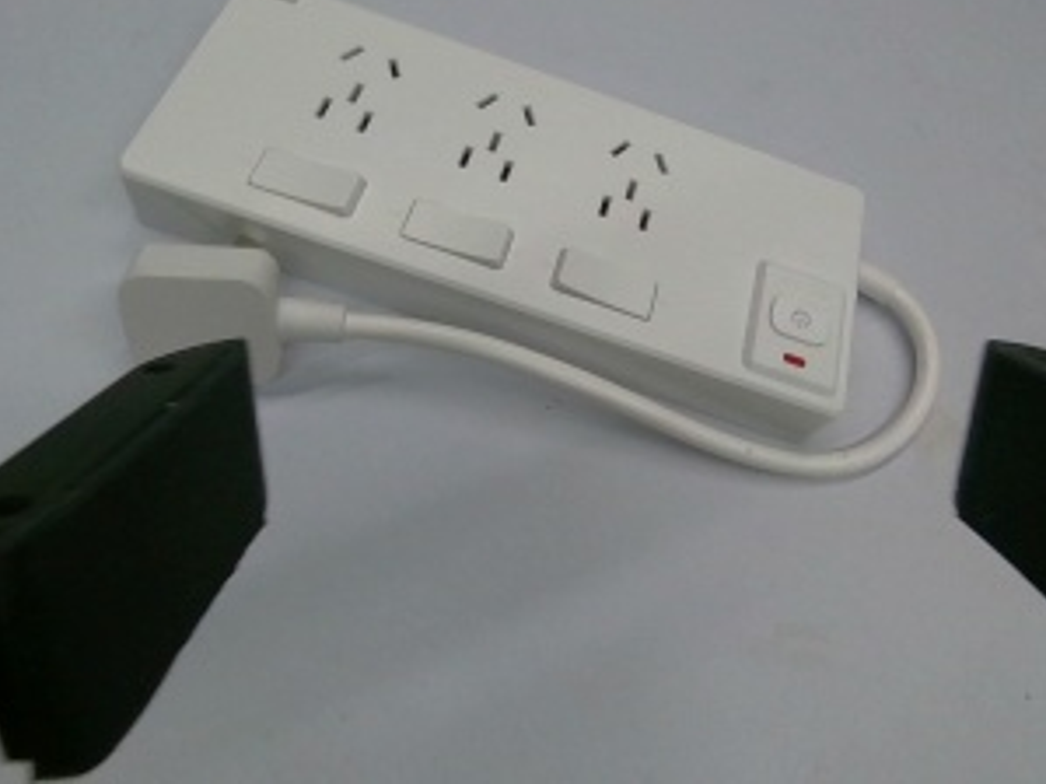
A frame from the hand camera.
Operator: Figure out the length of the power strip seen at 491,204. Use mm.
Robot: Roughly 210 mm.
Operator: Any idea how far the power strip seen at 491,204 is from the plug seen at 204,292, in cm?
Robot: My estimate is 8.2 cm.
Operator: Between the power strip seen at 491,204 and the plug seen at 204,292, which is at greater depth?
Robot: Probably the power strip.
